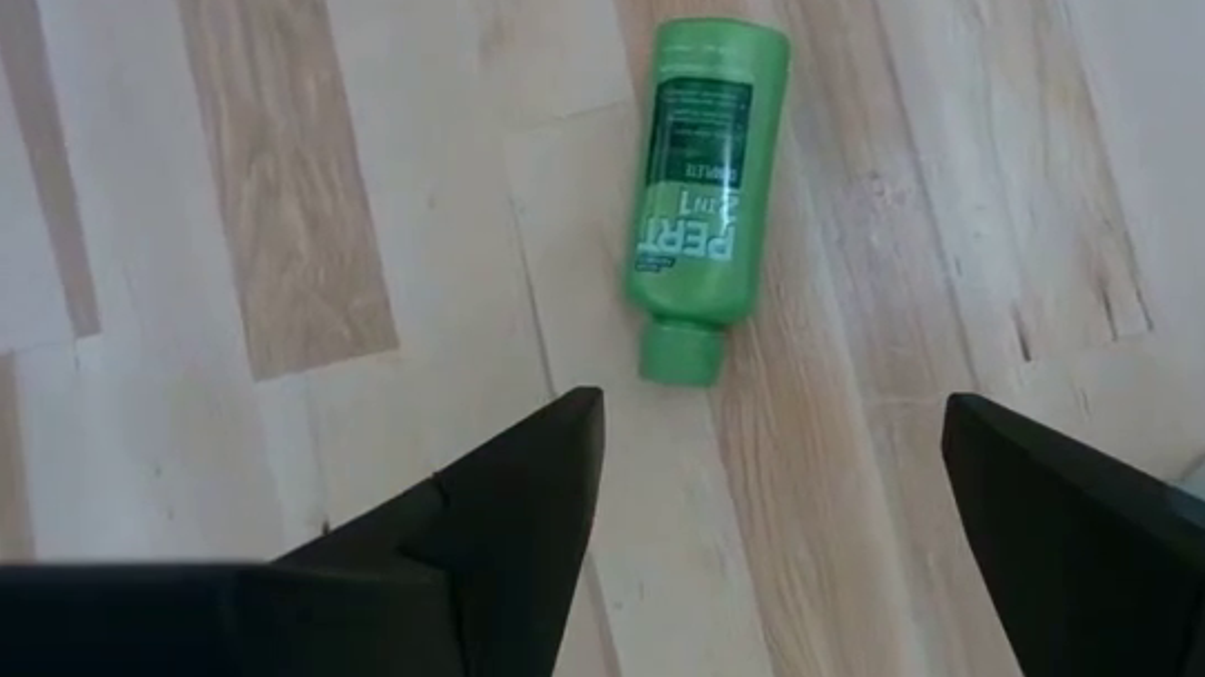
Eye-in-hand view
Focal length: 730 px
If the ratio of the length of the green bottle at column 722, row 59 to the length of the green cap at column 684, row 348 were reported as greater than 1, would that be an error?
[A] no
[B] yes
[A] no
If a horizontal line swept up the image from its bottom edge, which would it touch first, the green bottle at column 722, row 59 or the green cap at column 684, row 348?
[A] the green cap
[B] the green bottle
[A] the green cap
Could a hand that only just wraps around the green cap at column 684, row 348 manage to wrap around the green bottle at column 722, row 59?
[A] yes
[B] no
[B] no
